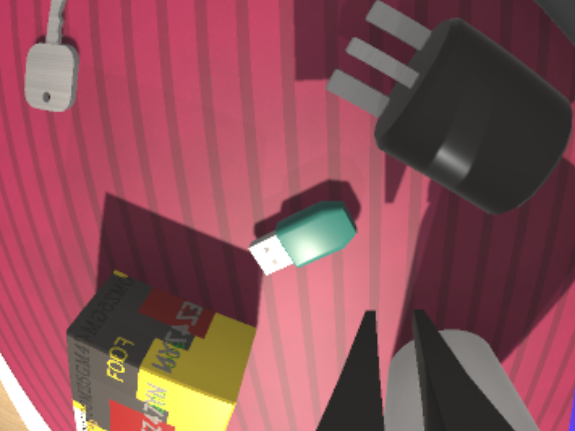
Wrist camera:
Q: Determine the additional camera distance of the box near (154, 378) over the marker near (559, 5). (Unit: millimeters) No need to be exact.
A: The gap is 38 mm.
Q: I'm trying to tell which is farther from the camera, point (120, 290) or point (25, 294).
A: Point (25, 294) lies farther out.
Q: Of the two, the key near (52, 59) and point (196, 308), which one is farther back?
A: The farther one is point (196, 308).
Q: Say the depth of the plug near (305, 237). (Unit: millimeters) No need to be exact.
A: That's 129 mm.
Q: How much distance separates the camera from point (561, 80) (millimeters)? No need to be exact.
A: Point (561, 80) sits about 103 mm away.
